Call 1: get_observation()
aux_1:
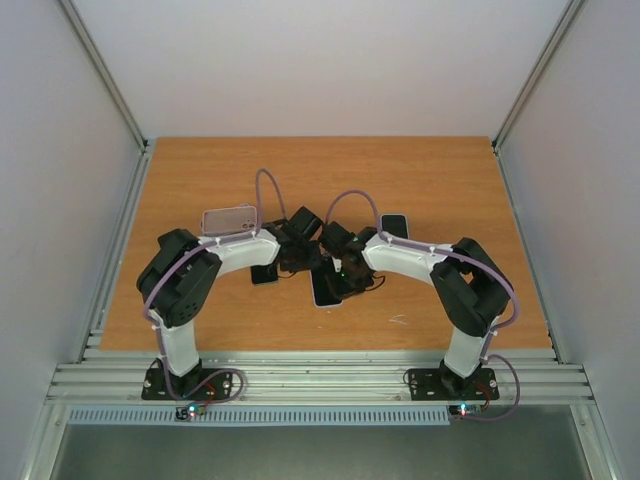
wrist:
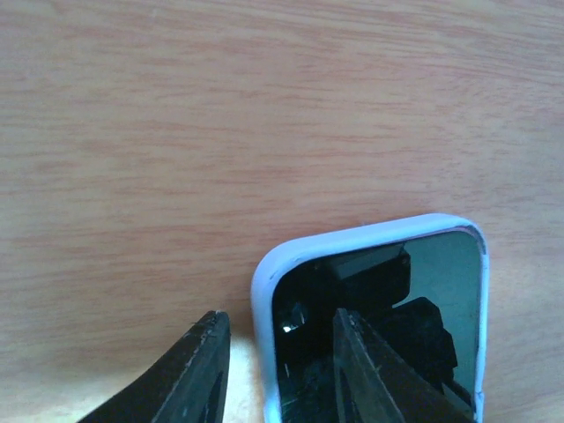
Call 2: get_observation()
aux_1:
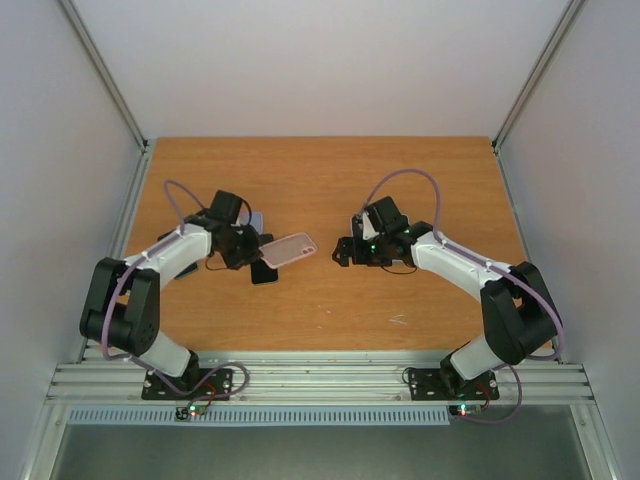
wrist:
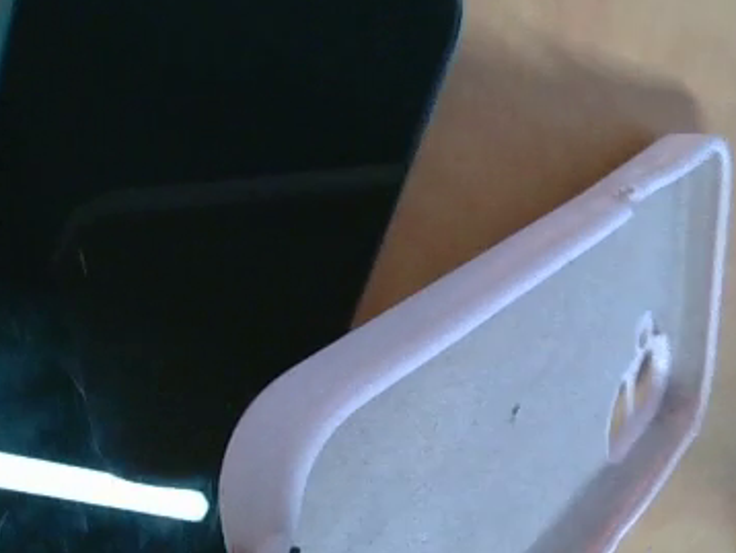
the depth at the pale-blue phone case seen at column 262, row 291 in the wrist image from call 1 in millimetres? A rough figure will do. 88 mm.
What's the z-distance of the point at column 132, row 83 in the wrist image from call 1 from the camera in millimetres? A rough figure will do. About 82 mm.
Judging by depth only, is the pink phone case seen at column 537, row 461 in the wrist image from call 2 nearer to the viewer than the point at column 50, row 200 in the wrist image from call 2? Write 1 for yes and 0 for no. 0
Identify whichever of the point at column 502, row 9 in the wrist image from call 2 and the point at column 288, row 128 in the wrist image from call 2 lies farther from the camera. The point at column 502, row 9 in the wrist image from call 2.
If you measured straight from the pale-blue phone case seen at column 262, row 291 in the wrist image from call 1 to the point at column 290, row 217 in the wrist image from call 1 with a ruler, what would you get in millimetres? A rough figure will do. Around 23 mm.
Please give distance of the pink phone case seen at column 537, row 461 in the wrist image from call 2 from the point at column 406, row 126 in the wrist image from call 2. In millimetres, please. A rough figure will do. They're about 76 mm apart.
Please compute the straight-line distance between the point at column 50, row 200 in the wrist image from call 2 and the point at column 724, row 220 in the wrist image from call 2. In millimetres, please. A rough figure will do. Looks like 151 mm.
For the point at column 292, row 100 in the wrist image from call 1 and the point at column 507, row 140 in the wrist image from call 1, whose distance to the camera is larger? The point at column 507, row 140 in the wrist image from call 1, by depth.
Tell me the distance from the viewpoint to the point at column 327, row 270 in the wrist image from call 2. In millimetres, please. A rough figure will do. Roughly 142 mm from the viewpoint.
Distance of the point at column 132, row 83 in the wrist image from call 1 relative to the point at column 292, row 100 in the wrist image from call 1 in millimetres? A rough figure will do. The distance is about 40 mm.
